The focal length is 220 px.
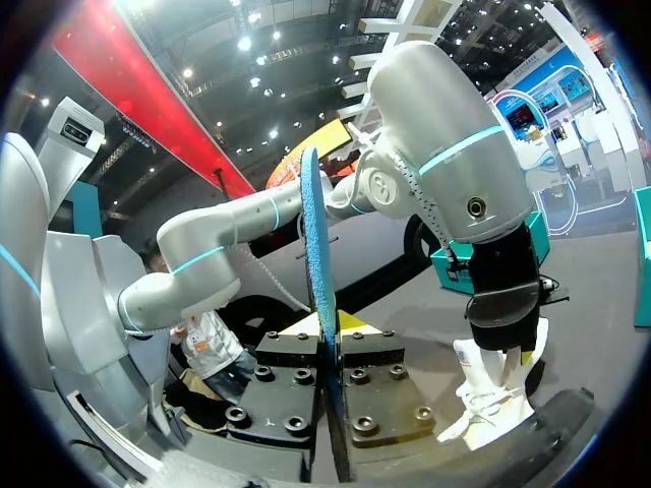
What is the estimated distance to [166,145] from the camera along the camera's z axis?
4253 mm

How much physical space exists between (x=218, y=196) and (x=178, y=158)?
194.9 centimetres

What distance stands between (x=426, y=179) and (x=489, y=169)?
2.25 inches

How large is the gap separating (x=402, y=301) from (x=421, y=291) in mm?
94

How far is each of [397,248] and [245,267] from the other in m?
1.98

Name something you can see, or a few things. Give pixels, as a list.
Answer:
- insole [322,244]
- shoe [490,391]

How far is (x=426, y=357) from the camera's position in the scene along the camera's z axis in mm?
444

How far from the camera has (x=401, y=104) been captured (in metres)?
0.15

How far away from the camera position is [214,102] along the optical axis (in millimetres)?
4337

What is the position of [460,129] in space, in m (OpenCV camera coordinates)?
(0.097, -0.078, 0.126)

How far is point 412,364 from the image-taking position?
0.45 metres

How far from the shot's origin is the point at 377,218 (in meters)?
2.74

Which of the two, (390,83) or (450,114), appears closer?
(450,114)

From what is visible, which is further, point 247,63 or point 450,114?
point 247,63

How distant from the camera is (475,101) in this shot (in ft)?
0.39

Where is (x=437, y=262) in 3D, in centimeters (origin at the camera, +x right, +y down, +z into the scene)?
(39.3, 10.4, 71.6)

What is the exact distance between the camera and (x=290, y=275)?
8.549 feet

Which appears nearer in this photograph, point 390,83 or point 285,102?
point 390,83
